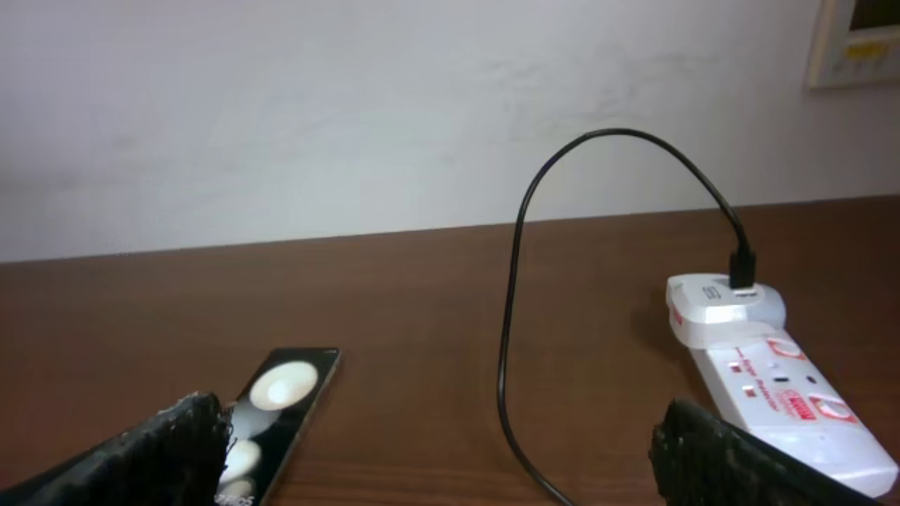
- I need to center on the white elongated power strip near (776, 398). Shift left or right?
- Going by the photo, right.
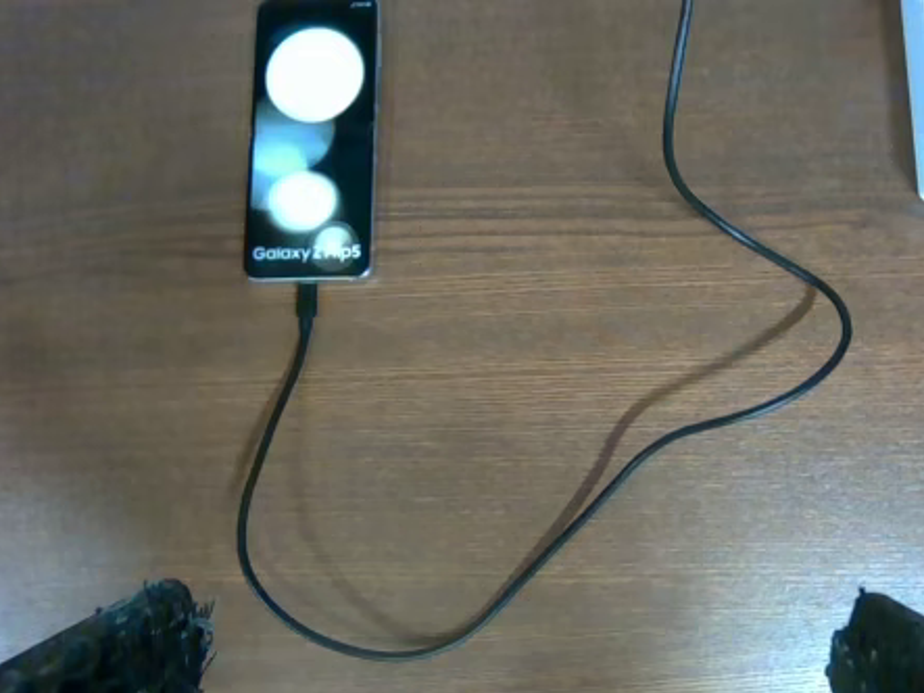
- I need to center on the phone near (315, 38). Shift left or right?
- Going by the photo, left.
